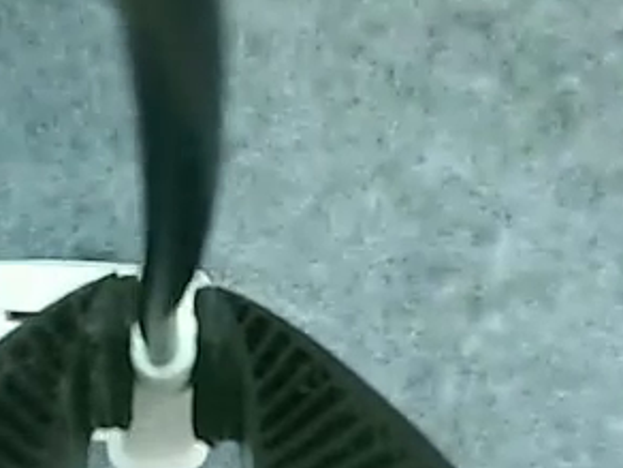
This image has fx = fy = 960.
So how much further back is the point at (572, 319) than the small white two-prong plug at (154, 413), then? Answer: ~2.5in.
Quick one: the point at (453, 342) nearer the lens than the point at (314, 449)? (yes/no) Answer: No.
Range to the point at (611, 340)? Answer: ~7.3in.
How far apart are the small white two-prong plug at (154, 413) and the point at (314, 449) in real space, point to point? Answer: ~1.1in.
